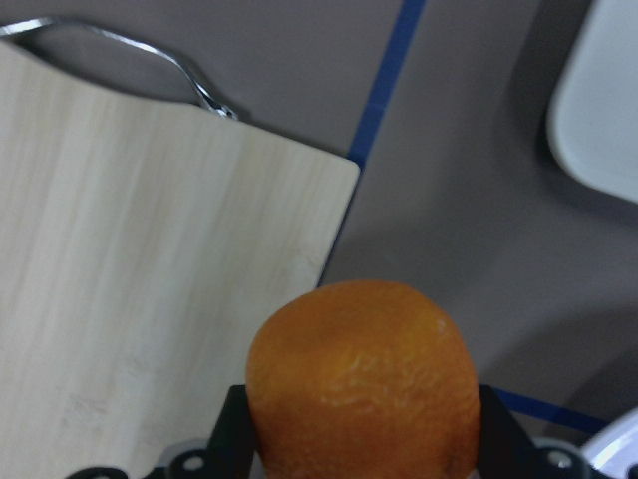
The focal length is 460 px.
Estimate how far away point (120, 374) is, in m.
0.221
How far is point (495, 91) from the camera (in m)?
0.209
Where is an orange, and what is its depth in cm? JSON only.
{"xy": [362, 386], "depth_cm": 11.9}
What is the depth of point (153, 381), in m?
0.222
